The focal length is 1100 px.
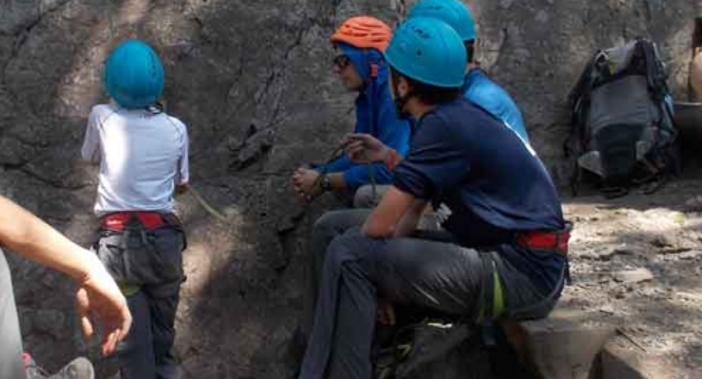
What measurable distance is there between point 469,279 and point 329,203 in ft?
6.69

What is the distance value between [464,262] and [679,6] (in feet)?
12.1

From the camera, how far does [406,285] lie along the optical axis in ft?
12.4

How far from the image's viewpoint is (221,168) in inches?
233

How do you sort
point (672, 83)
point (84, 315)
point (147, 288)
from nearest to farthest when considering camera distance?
point (84, 315)
point (147, 288)
point (672, 83)

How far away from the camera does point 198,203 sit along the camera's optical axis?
18.9ft

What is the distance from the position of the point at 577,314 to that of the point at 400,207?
34.9 inches

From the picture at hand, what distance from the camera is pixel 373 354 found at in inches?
158

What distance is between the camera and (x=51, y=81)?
5838 millimetres

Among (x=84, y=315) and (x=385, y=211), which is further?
(x=385, y=211)

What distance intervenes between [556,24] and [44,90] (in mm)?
2985

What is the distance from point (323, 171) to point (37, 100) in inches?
67.6

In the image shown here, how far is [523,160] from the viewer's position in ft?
12.7

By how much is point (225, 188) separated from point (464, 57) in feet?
7.32

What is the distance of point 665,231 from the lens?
526 centimetres

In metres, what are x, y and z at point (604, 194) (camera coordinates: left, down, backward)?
(-1.40, 0.03, -6.19)

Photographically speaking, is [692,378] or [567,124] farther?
[567,124]

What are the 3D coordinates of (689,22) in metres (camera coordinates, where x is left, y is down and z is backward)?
(-2.05, -1.01, -6.83)

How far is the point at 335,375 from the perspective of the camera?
380cm

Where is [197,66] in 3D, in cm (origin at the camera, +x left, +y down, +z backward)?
(84, -68, -600)

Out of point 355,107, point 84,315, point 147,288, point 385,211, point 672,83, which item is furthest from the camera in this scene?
point 672,83

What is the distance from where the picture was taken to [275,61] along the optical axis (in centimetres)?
609
